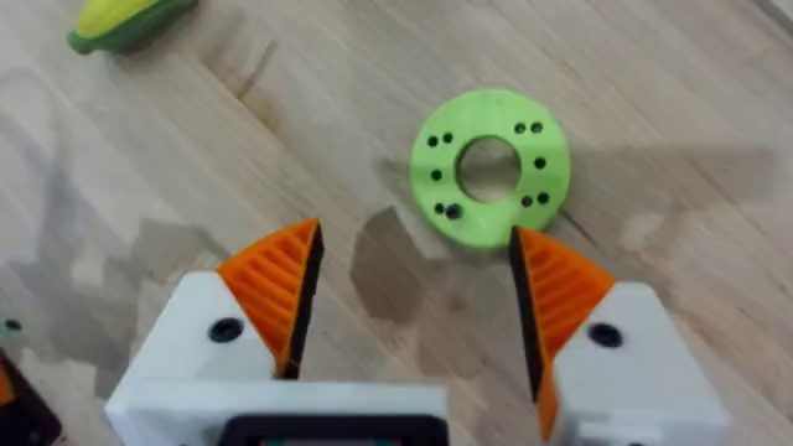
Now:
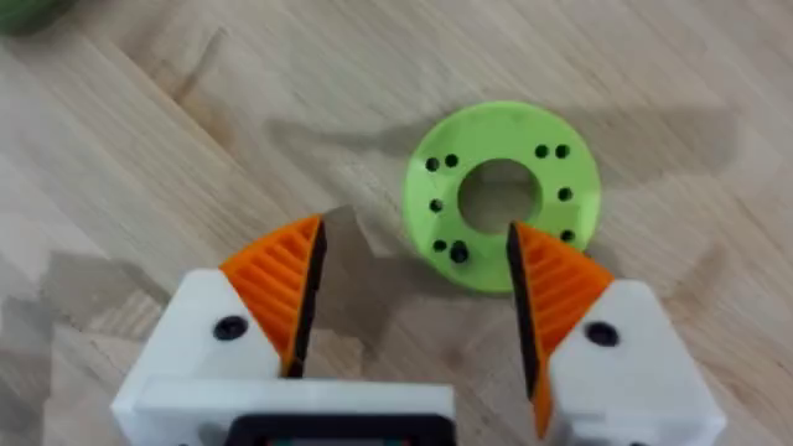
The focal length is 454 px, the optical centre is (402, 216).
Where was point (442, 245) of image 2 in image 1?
[441, 208]
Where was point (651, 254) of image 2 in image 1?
[621, 212]
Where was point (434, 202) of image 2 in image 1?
[434, 172]
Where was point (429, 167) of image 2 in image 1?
[430, 144]
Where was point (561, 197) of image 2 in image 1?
[537, 165]
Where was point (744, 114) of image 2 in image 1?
[696, 92]
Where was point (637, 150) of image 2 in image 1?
[606, 125]
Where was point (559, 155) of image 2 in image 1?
[534, 131]
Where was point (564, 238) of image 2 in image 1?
[540, 199]
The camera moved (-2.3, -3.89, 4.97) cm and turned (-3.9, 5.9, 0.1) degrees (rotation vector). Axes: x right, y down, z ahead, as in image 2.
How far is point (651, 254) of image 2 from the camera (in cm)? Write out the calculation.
Same point in image 1: (621, 212)
Lens distortion: small
Corrected for the turn = (621, 212) rotated by (3.9, -5.9, -0.1) degrees = (566, 182)
Parallax in x = 566 − 651 = -85 px
Pixels from centre = 566 − 402 = 164 px
Depth = (focal length × move right − pixels from centre × move ahead) ÷ parallax = (454 × (-2.3) − 164 × 4.97) ÷ (-85) = (-1044.2 − 815.08) ÷ (-85) = -1859.28 ÷ (-85) = 21.9 cm
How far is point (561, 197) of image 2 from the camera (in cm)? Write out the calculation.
Same point in image 1: (537, 165)
Lens distortion: small
Corrected for the turn = (537, 165) rotated by (3.9, -5.9, -0.1) degrees = (488, 135)
Parallax in x = 488 − 561 = -73 px
Pixels from centre = 488 − 402 = 86 px
Depth = (focal length × move right − pixels from centre × move ahead) ÷ parallax = (454 × (-2.3) − 86 × 4.97) ÷ (-73) = (-1044.2 − 427.42) ÷ (-73) = -1471.62 ÷ (-73) = 20.2 cm
